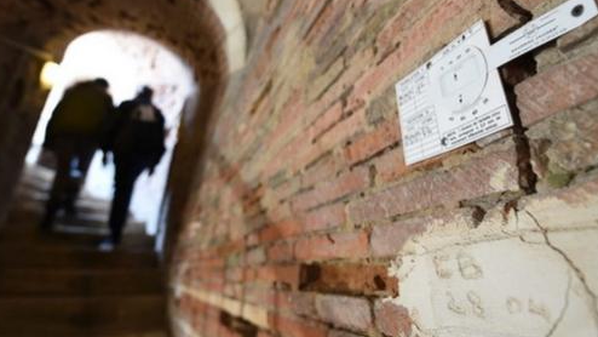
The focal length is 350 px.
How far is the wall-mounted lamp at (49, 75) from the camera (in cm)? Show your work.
Edge pixels: (53, 61), (45, 88)
Actual size ≈ 36.6 cm
Size in the image = √((53 − 45)² + (88 − 61)²) = 28 px
Depth = focal length × actual size / size in the image = 350 × 36.6 / 28 = 457.5 cm
